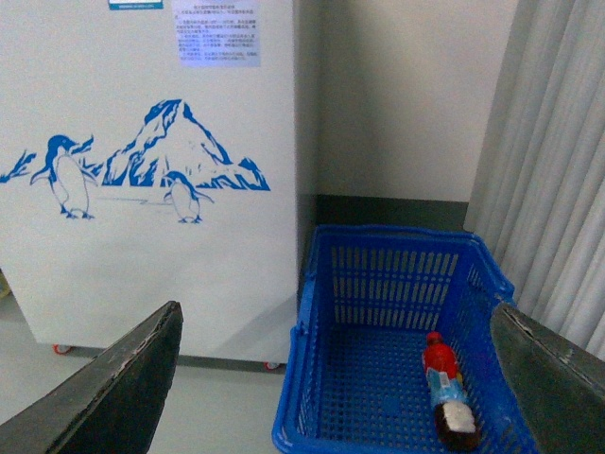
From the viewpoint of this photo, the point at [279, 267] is 602 millimeters away.
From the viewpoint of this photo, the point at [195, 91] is 472 millimeters away.
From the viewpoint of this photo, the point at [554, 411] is 79 millimeters away.
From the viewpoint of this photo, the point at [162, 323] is 88 millimeters away.
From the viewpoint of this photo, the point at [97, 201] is 558 millimeters away.
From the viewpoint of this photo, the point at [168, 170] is 528 millimeters away.
